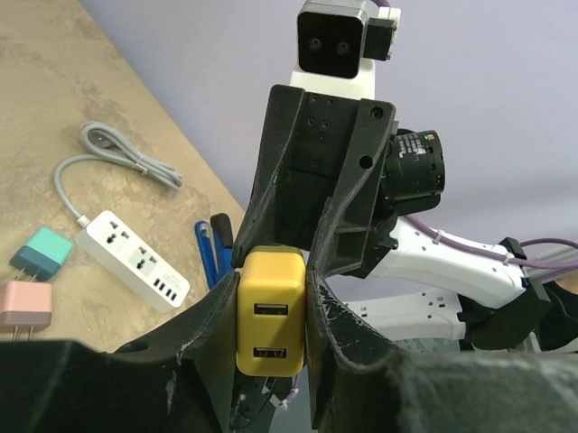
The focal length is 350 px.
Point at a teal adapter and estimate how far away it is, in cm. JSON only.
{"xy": [41, 255], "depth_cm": 37.1}
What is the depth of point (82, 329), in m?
0.398
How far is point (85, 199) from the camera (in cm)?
47.1
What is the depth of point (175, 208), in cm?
60.2
